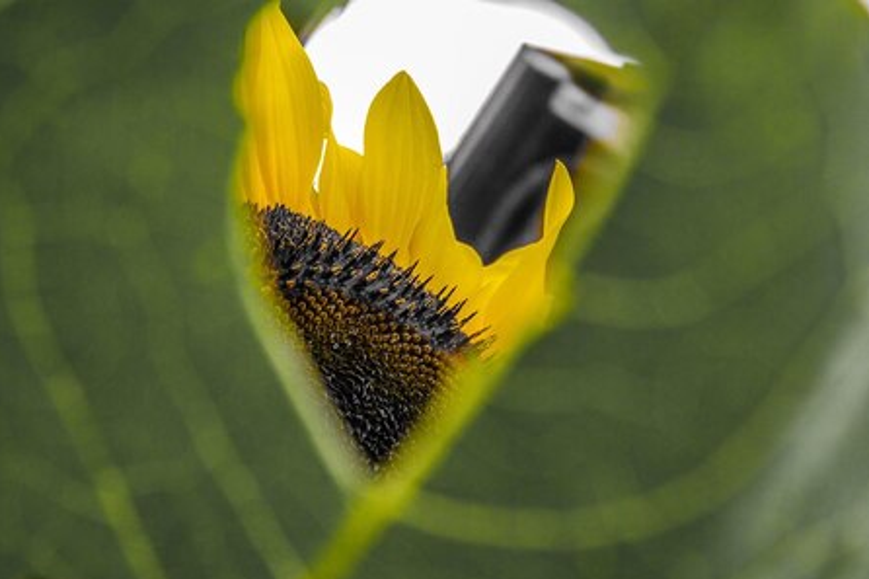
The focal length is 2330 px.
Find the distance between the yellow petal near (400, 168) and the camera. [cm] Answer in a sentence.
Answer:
From where the picture was taken, the yellow petal near (400, 168) is about 53.5 cm away.
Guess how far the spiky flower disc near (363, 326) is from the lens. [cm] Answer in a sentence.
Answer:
In this image, the depth of the spiky flower disc near (363, 326) is roughly 50.1 cm.
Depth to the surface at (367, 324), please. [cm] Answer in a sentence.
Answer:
The estimated depth of the surface at (367, 324) from the camera is 50.1 cm.
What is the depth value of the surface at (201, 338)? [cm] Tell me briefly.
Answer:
The depth at the surface at (201, 338) is 25.5 cm.
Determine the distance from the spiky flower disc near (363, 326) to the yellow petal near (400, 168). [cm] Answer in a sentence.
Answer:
Measured in 3D, the distance from the spiky flower disc near (363, 326) to the yellow petal near (400, 168) is 5.2 cm.
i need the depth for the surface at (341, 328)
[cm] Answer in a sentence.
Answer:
Looking through the camera, the surface at (341, 328) is about 50.1 cm away.
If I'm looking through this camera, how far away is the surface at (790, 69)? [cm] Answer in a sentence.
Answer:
Relative to the camera, the surface at (790, 69) sits at a depth of 24.8 cm.
